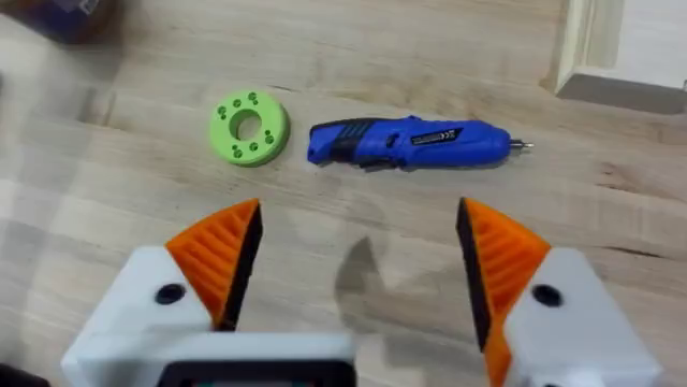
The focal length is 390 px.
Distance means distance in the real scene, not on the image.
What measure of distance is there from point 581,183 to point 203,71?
1.465 ft

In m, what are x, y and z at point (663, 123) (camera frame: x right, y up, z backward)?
(0.321, 0.066, -0.399)

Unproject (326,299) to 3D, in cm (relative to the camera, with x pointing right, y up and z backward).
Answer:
(-2.2, -11.6, -40.7)

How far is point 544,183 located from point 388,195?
16.0 cm

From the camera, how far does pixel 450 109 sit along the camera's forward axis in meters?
0.43

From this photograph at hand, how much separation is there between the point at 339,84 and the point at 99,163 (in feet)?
1.01

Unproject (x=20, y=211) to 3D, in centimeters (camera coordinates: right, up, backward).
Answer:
(-39.9, -2.9, -47.9)

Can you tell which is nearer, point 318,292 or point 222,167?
point 318,292

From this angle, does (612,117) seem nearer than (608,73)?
No

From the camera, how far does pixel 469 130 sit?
14.96 inches

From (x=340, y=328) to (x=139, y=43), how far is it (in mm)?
435

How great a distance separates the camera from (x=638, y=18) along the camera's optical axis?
373 mm

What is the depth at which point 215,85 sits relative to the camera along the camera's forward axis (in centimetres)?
47.9

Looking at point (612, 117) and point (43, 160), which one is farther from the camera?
point (43, 160)

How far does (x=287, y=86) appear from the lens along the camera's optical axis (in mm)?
466

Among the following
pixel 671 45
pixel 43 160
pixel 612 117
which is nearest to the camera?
pixel 671 45

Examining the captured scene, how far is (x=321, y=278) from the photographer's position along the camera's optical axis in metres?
0.41

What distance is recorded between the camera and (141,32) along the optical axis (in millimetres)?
511

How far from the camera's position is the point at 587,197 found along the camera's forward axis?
39.4 centimetres

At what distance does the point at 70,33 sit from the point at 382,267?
47.8 centimetres

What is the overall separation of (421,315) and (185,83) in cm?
38.7

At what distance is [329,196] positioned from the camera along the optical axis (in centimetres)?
43.0

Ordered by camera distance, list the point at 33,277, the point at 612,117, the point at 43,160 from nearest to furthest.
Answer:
the point at 612,117
the point at 33,277
the point at 43,160
